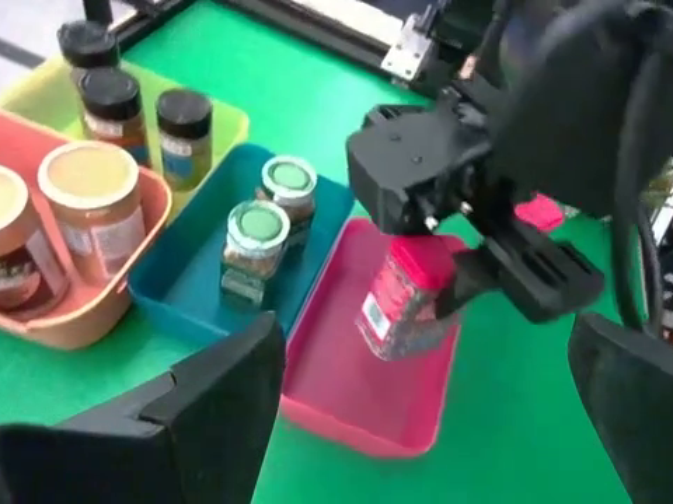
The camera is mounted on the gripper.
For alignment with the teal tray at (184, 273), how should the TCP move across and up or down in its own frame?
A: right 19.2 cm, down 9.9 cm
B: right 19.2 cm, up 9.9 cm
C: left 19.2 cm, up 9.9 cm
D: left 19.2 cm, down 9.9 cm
D: left 19.2 cm, down 9.9 cm

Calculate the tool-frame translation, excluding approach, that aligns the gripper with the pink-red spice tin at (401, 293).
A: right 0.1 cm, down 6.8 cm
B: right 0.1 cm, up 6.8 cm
A: right 0.1 cm, down 6.8 cm

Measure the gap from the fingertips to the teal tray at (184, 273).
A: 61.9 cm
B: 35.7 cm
B: 35.7 cm

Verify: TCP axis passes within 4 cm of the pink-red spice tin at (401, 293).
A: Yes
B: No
B: No

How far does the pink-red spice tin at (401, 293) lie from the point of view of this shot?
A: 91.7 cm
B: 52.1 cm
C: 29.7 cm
C: 29.7 cm

